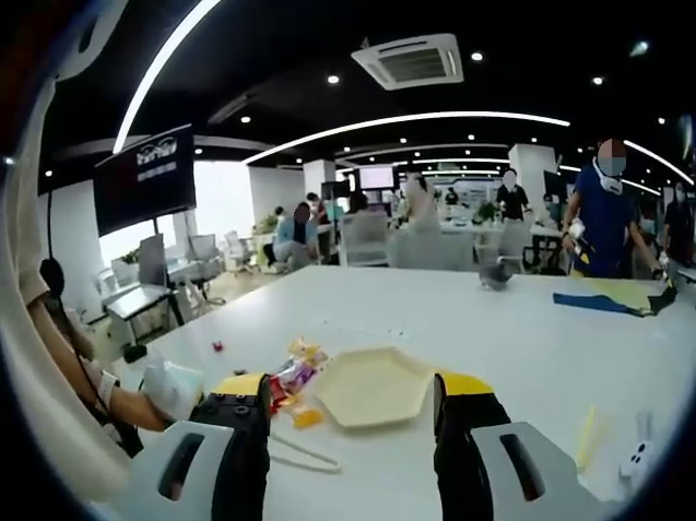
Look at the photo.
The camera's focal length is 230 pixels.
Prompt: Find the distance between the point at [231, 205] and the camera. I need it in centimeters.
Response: 483 centimeters

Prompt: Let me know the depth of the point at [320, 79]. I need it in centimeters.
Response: 243 centimeters

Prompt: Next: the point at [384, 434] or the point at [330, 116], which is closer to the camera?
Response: The point at [384, 434]

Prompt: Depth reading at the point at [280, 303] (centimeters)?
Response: 86 centimeters

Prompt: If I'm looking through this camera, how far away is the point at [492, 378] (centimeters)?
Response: 35 centimeters

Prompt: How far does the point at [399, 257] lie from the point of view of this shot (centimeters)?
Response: 126 centimeters

